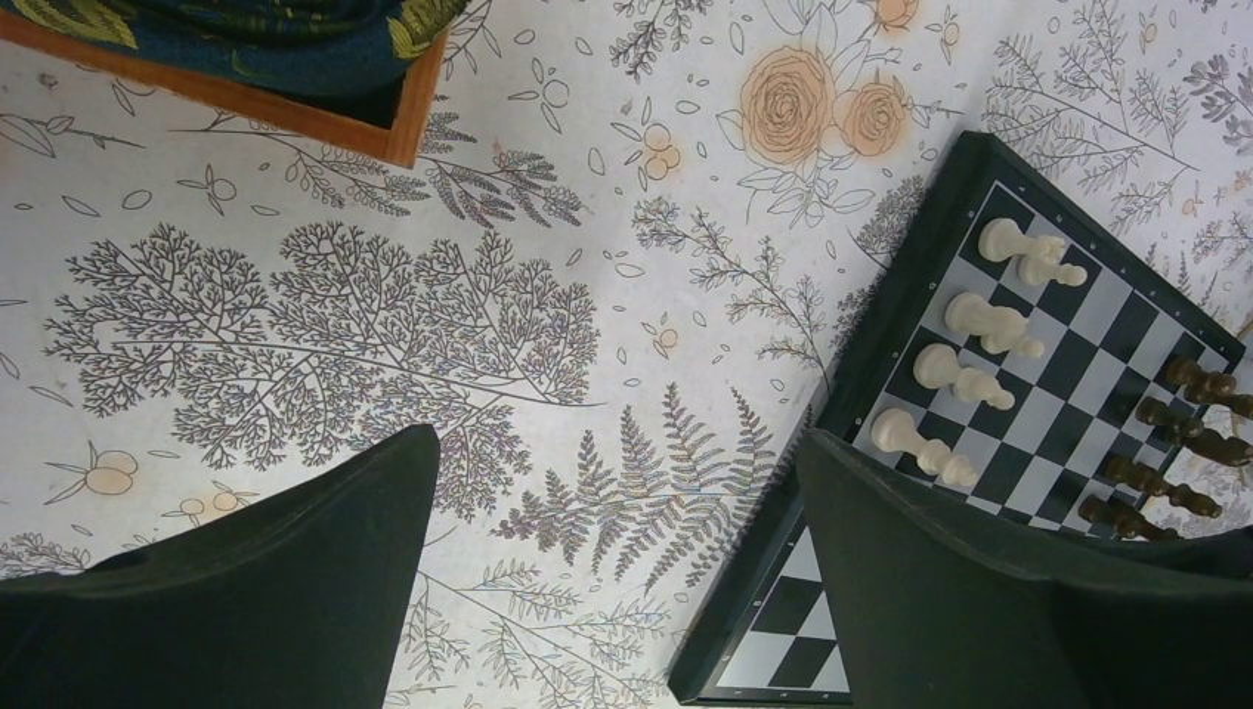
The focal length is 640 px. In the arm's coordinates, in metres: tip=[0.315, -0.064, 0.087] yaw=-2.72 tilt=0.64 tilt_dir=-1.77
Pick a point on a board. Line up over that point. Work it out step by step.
Board: at (1116, 324)
Where the gripper would land: (530, 340)
Gap right in the picture: about 0.296 m
Gap up in the picture: about -0.024 m (as if seen from straight overhead; perspective puts the point's pixel above the landing spot)
Picture right, in the arm's axes = (cos(yaw), sin(yaw)) = (cos(-2.72), sin(-2.72)) = (-0.912, -0.409)
Picture up, in the arm's axes = (-sin(yaw), cos(yaw)) = (0.409, -0.912)
Move = gap right * picture right + gap up * picture up = 0.296 * (-0.912, -0.409) + (-0.024) * (0.409, -0.912) = (-0.280, -0.099) m
Goal = tip + move = (0.315, -0.064) + (-0.280, -0.099) = (0.035, -0.163) m
Length of the move = sqrt((-0.280)^2 + (-0.099)^2) = 0.297 m
Lined up before moving (within 0.02 m)? 0.297 >= 0.02, so no
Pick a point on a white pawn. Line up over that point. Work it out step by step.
White pawn: at (937, 370)
Where the gripper would land: (530, 340)
Gap right in the picture: about 0.169 m
Gap up in the picture: about -0.027 m
Picture right, in the arm's axes = (cos(yaw), sin(yaw)) = (cos(-2.72), sin(-2.72)) = (-0.912, -0.409)
Picture up, in the arm's axes = (-sin(yaw), cos(yaw)) = (0.409, -0.912)
Move = gap right * picture right + gap up * picture up = 0.169 * (-0.912, -0.409) + (-0.027) * (0.409, -0.912) = (-0.165, -0.044) m
Goal = tip + move = (0.315, -0.064) + (-0.165, -0.044) = (0.150, -0.108) m
Length of the move = sqrt((-0.165)^2 + (-0.044)^2) = 0.171 m
Lined up before moving (within 0.02 m)? 0.171 >= 0.02, so no
